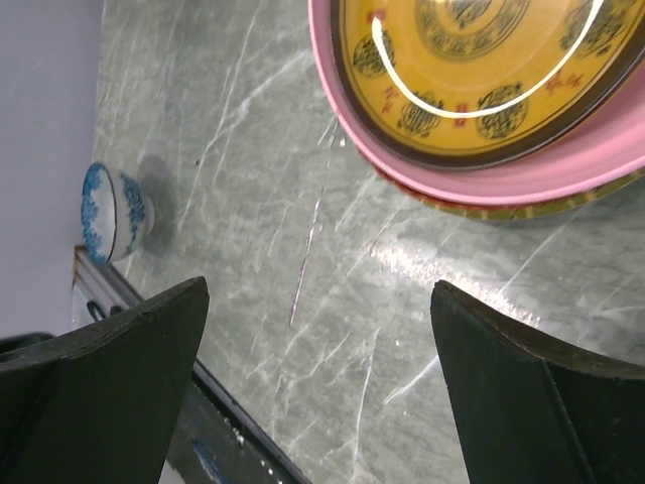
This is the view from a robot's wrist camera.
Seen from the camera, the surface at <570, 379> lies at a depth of 6.1 centimetres.
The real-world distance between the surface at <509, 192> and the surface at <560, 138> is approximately 2.7 centimetres.
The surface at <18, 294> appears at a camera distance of 65.3 centimetres.
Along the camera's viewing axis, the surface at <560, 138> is 14.9 centimetres out.
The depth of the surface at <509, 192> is 15.6 centimetres.
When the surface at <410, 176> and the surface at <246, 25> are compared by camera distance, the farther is the surface at <246, 25>.
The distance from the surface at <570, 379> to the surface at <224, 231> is 34.4 centimetres.
